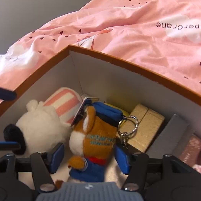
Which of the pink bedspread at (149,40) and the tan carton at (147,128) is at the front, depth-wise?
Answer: tan carton
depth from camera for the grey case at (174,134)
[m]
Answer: 0.144
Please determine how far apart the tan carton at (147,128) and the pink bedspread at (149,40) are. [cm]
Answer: 26.8
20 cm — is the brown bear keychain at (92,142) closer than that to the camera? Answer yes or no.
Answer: Yes
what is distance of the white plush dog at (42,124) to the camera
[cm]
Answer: 16.0
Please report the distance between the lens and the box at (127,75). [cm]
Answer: 17.3
